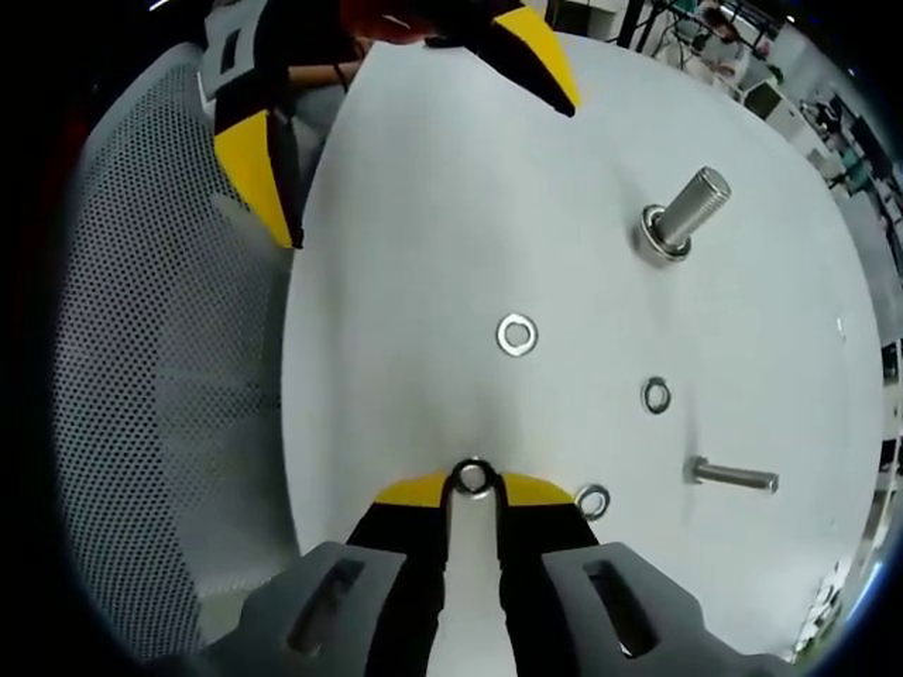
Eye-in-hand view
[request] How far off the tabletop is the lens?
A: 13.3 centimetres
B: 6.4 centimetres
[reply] A
